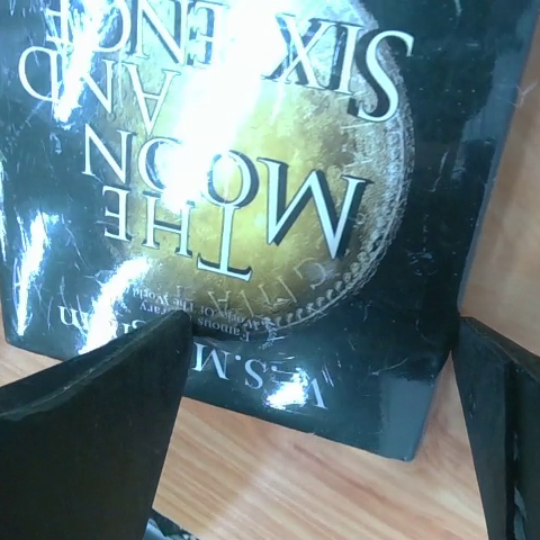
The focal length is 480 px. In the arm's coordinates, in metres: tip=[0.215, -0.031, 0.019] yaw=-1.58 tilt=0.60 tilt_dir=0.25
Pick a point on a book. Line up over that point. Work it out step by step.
Book: at (246, 145)
Going straight down, the gripper lands at: (320, 325)
Error right in the image: about -0.019 m
Error up in the image: about 0.055 m
Image right, in the arm's axes = (cos(yaw), sin(yaw)) = (cos(-1.58), sin(-1.58)) = (-0.009, -1.000)
Image up, in the arm's axes = (-sin(yaw), cos(yaw)) = (1.000, -0.009)
Move = error right * image right + error up * image up = -0.019 * (-0.009, -1.000) + 0.055 * (1.000, -0.009) = (0.055, 0.019) m
New position = tip + move = (0.215, -0.031) + (0.055, 0.019) = (0.270, -0.012) m
Length of the move = sqrt(0.055^2 + 0.019^2) = 0.058 m
Lined up to begin with (within 0.02 m)? 0.058 >= 0.02, so no
